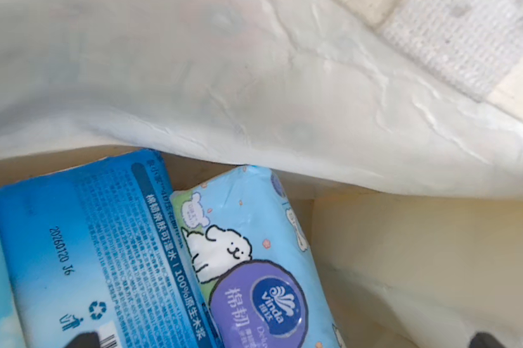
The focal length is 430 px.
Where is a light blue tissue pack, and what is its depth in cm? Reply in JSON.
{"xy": [243, 238], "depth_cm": 21.8}
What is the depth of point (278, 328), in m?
0.207
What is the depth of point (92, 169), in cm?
22.1
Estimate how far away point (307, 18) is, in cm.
12.9
